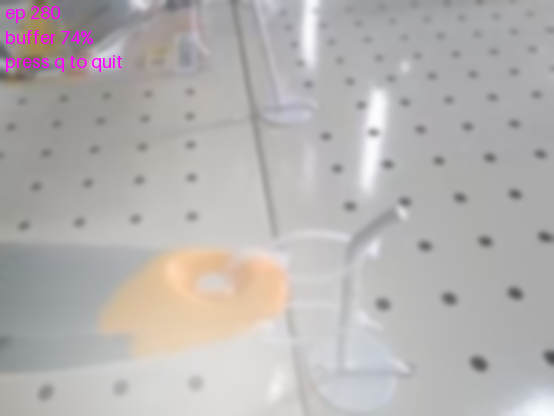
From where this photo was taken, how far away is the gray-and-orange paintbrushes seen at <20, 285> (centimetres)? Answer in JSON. {"value_cm": 9.9}
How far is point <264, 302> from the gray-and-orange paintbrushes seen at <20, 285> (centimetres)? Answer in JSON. {"value_cm": 5.5}
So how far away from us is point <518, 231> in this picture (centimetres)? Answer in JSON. {"value_cm": 24.2}
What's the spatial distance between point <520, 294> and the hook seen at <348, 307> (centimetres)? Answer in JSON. {"value_cm": 11.9}
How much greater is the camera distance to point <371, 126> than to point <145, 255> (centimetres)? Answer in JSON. {"value_cm": 18.9}
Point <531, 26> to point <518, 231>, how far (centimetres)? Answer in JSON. {"value_cm": 23.3}
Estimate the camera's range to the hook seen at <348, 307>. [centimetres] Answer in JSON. {"value_cm": 13.8}
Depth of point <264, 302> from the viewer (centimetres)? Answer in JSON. {"value_cm": 10.5}
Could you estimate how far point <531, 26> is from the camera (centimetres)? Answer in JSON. {"value_cm": 39.4}
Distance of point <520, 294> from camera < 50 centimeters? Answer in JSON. {"value": true}
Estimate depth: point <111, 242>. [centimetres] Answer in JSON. {"value_cm": 22.4}
